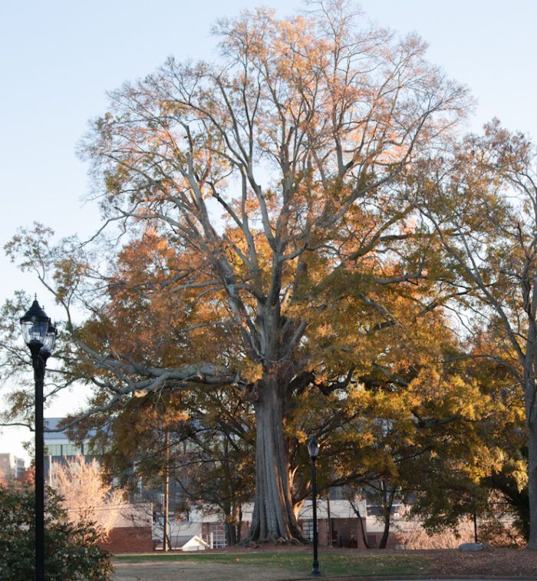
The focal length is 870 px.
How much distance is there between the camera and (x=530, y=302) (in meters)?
26.6

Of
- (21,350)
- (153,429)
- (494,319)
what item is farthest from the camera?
(153,429)

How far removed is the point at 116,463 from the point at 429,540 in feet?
112

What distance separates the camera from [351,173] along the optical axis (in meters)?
33.7

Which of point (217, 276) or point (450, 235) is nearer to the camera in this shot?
point (450, 235)

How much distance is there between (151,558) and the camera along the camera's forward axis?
25625 millimetres

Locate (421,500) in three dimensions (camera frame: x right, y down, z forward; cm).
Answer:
(693, 952, 3947)

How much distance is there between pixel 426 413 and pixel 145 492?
86.2ft

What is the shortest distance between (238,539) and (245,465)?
1110 cm

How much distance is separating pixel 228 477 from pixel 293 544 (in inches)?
497

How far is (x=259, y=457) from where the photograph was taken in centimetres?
3191

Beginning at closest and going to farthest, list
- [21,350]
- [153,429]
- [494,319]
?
[494,319], [21,350], [153,429]

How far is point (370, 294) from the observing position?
31094 mm

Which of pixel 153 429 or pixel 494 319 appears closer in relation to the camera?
pixel 494 319

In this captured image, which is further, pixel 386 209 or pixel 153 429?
pixel 153 429

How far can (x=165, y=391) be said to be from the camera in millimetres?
34656

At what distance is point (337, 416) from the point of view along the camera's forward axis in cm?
3441

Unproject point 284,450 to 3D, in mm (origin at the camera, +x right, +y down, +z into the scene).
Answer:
(582, 5939, 32281)

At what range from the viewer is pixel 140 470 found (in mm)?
40000

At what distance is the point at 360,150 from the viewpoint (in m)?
33.2

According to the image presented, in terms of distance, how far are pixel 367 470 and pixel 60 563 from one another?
25.5 m

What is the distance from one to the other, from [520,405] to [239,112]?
1578cm

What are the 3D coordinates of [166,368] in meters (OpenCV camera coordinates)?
(-3.83, 2.95, 32.84)
